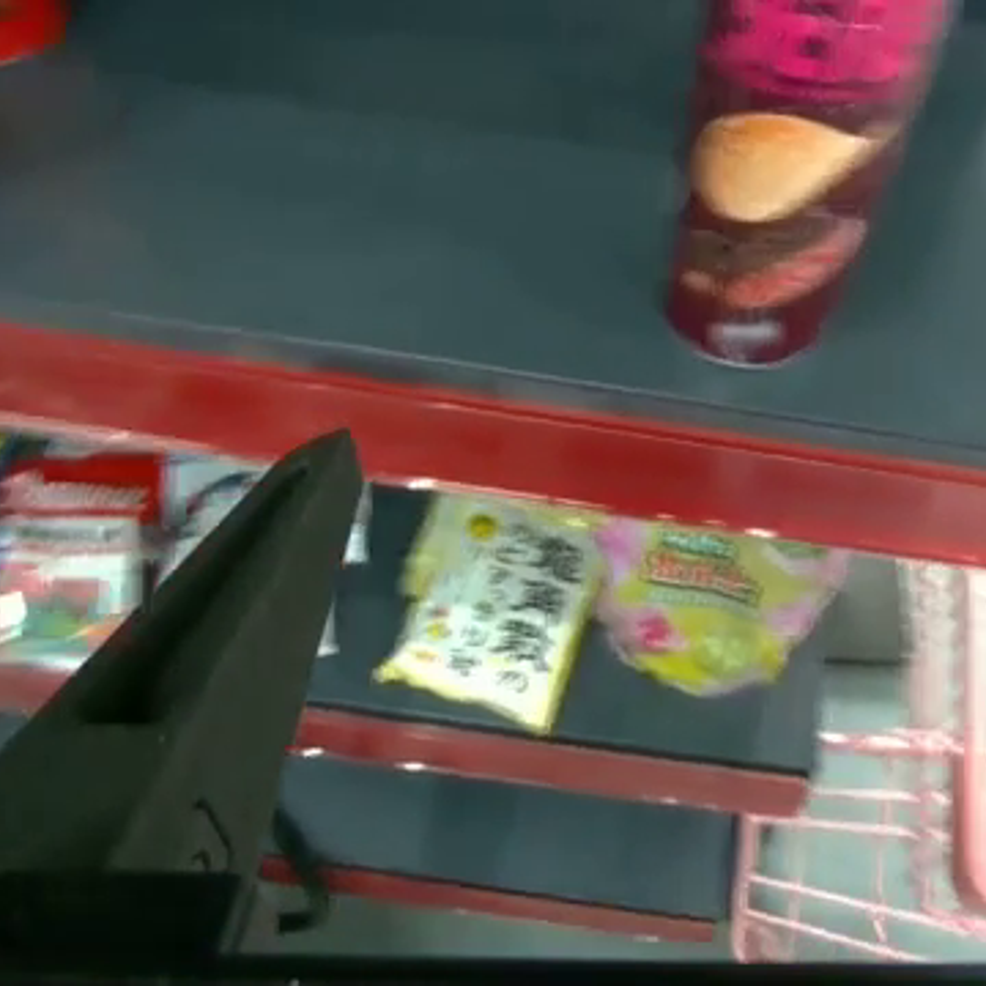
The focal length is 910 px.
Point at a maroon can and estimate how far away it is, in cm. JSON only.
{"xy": [814, 67], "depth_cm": 22.5}
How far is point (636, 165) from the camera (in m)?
0.39
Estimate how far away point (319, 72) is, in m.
0.41
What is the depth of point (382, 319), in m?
0.32
